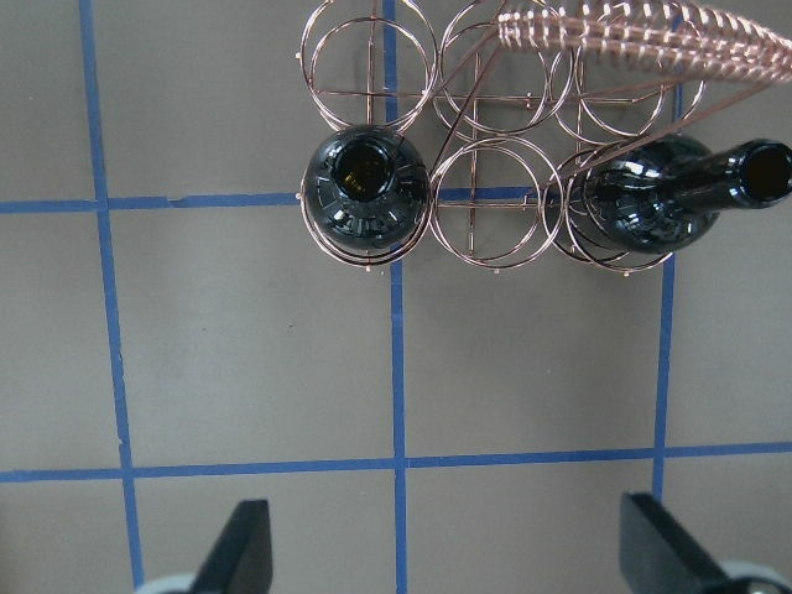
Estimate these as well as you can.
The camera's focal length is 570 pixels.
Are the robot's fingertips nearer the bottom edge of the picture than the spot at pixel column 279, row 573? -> No.
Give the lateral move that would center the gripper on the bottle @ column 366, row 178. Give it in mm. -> Left 25 mm.
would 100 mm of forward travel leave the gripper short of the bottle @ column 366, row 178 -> No.
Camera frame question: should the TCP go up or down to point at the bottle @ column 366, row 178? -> Up.
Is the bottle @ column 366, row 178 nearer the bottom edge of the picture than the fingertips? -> No.
